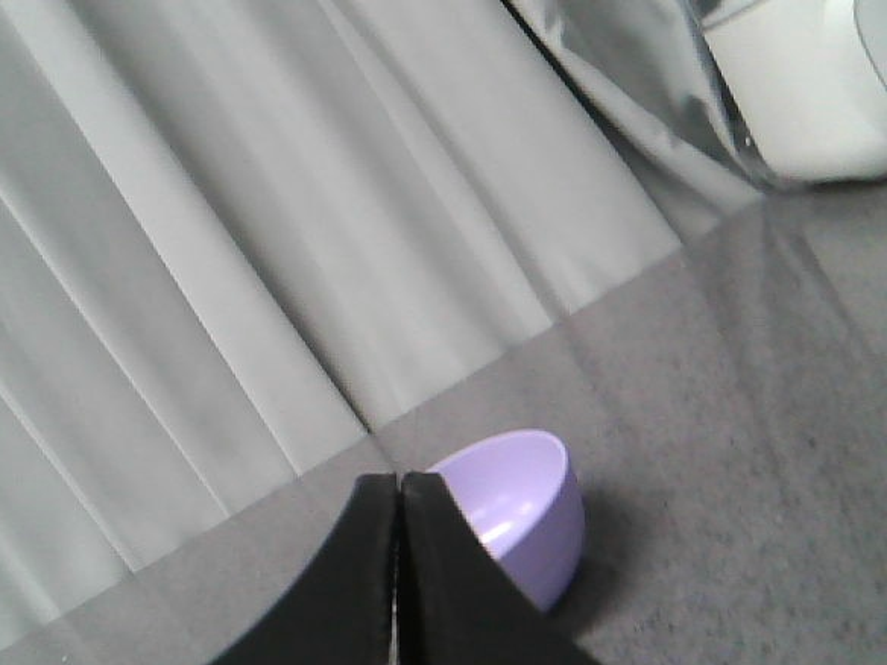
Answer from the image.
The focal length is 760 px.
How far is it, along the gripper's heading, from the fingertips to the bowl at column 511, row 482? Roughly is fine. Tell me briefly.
Estimated 266 mm.

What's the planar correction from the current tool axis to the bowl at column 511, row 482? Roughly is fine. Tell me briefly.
It's 66 mm to the right and 156 mm down.

